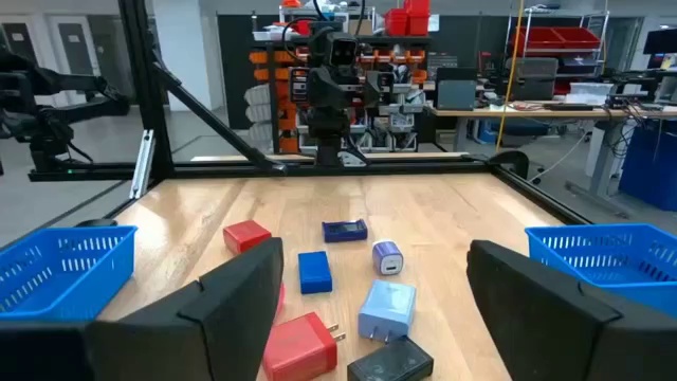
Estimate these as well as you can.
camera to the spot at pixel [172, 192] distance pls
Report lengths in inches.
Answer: 26.2 in
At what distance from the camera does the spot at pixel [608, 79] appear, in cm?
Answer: 267.5 cm
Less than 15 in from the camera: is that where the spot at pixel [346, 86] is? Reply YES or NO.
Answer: NO
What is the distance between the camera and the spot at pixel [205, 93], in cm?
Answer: 479.4 cm
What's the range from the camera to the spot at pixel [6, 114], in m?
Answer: 0.645 m
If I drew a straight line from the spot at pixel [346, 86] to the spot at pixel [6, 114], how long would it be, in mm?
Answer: 650 mm
